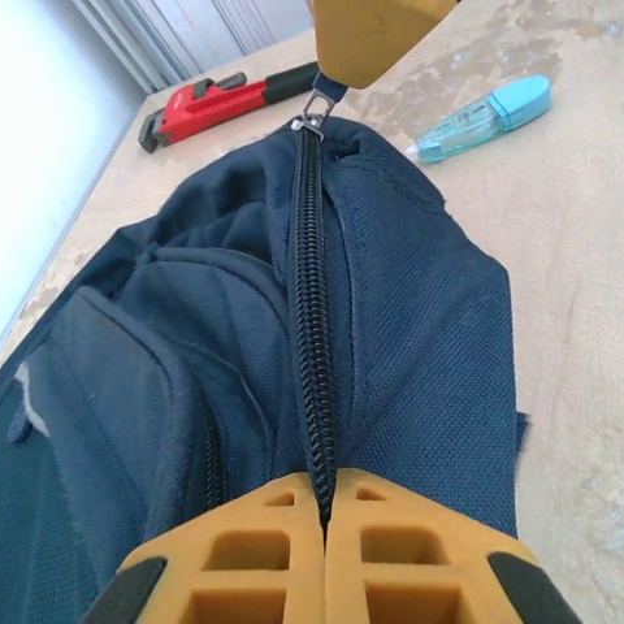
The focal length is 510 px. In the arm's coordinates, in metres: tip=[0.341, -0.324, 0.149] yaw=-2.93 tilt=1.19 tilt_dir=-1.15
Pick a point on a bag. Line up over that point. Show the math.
Bag: pixel (302, 317)
Going straight down, the gripper lands at: (322, 493)
Gap right in the image ≈ 0.002 m
Gap up in the image ≈ 0.030 m
Image right, in the arm's axes = (cos(yaw), sin(yaw)) = (cos(-2.93), sin(-2.93)) = (-0.978, -0.210)
Image up, in the arm's axes = (-sin(yaw), cos(yaw)) = (0.210, -0.978)
Move = gap right × image right + gap up × image up = 0.002 × (-0.978, -0.210) + 0.030 × (0.210, -0.978) = (0.004, -0.030) m
Goal = tip + move = (0.341, -0.324) + (0.004, -0.030) = (0.345, -0.354) m
Length of the move = √(0.004² + (-0.030)²) = 0.030 m
Lined up before the move (within 0.02 m)? 0.030 ≥ 0.02, so no
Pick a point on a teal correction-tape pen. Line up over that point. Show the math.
Teal correction-tape pen: pixel (519, 103)
Going straight down, the gripper lands at: (322, 493)
Gap right in the image ≈ 0.075 m
Gap up in the image ≈ 0.260 m
Image right, in the arm's axes = (cos(yaw), sin(yaw)) = (cos(-2.93), sin(-2.93)) = (-0.978, -0.210)
Image up, in the arm's axes = (-sin(yaw), cos(yaw)) = (0.210, -0.978)
Move = gap right × image right + gap up × image up = 0.075 × (-0.978, -0.210) + 0.260 × (0.210, -0.978) = (-0.019, -0.270) m
Goal = tip + move = (0.341, -0.324) + (-0.019, -0.270) = (0.322, -0.594) m
Length of the move = √((-0.019)² + (-0.270)²) = 0.271 m
Lined up before the move (within 0.02 m)? 0.271 ≥ 0.02, so no
